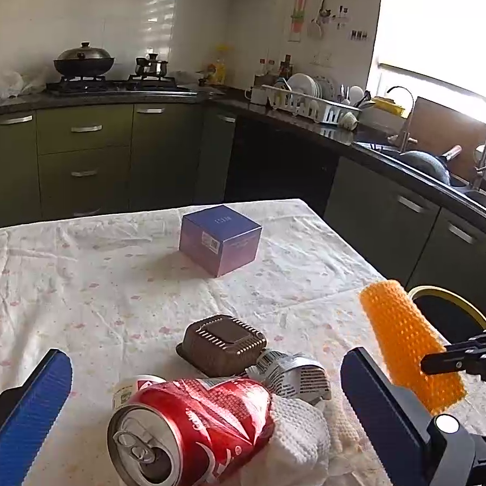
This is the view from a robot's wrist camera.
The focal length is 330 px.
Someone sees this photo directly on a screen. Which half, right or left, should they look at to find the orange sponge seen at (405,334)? Right.
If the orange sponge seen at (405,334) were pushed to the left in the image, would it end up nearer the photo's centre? Yes.
